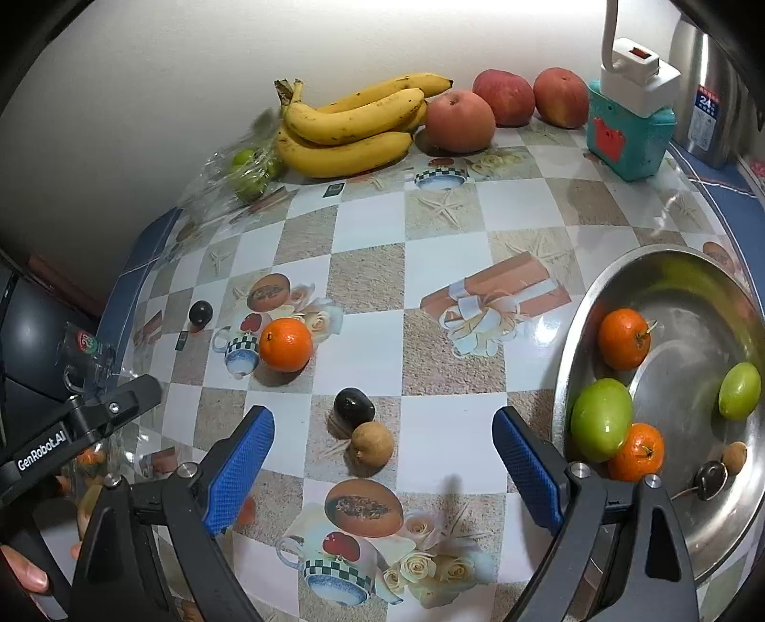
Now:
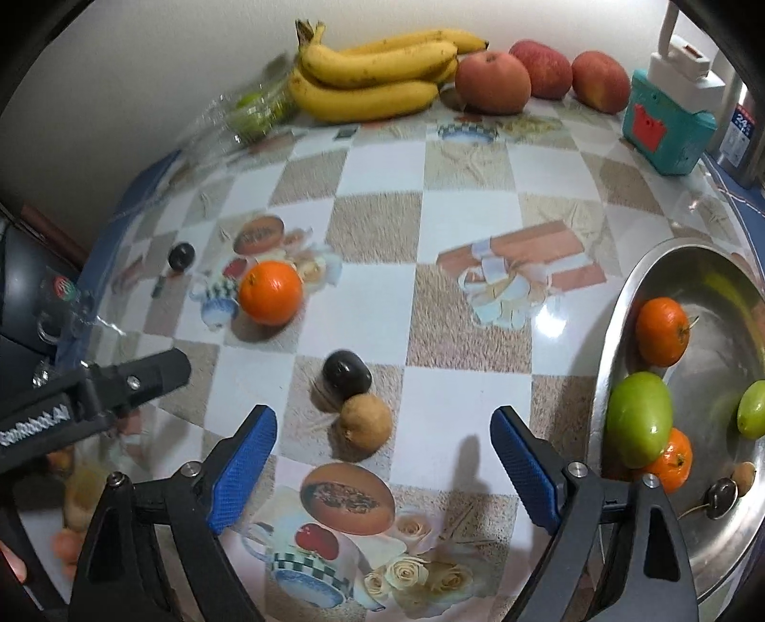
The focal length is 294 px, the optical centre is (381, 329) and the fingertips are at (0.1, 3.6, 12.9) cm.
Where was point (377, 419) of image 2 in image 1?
[380, 440]
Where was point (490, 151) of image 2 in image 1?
[461, 194]
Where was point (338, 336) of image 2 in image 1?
[344, 376]
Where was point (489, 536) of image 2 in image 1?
[484, 530]
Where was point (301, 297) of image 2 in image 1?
[311, 347]
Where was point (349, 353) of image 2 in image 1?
[354, 390]
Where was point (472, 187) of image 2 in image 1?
[447, 232]
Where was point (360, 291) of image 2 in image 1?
[359, 337]
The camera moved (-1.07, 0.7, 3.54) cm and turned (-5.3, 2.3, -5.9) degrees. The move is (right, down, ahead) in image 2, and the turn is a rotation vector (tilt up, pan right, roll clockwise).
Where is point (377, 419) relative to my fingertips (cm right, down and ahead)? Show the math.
Same point in image 1: (380, 440)
Lens distortion: small
With the camera's turn undone = (380, 440) rotated by (5.3, -2.3, 5.9) degrees = (359, 409)
Disparity in x = 359 - 377 = -18 px
Pixels from centre = 359 - 381 = -22 px
Depth = (focal length * move right - pixels from centre * move ahead) / disparity = (294 * (-1.07) - (-22) * 3.54) / (-18) = (-314.58 - (-77.88)) / (-18) = -236.7 / (-18) = 13.1 cm
Right of the camera ~ -0.2 cm
Down from the camera ~ 4.2 cm
Offset = (right, down, depth) - fingertips = (-0.2, 4.2, 13.1) - (0.1, 3.6, 12.9) = (-0.3, 0.6, 0.2) cm
If I closed now, would that point be between the fingertips? yes
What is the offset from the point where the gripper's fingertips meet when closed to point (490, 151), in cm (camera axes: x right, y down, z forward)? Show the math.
Same point in image 1: (461, 194)
Lens distortion: too large to triangulate
Depth ~ 18.7 cm
Right of the camera ~ 8.5 cm
Down from the camera ~ -13.8 cm
Offset = (right, down, depth) - fingertips = (8.5, -13.8, 18.7) - (0.1, 3.6, 12.9) = (8.4, -17.4, 5.8) cm
If I closed now, would that point be between the fingertips? no
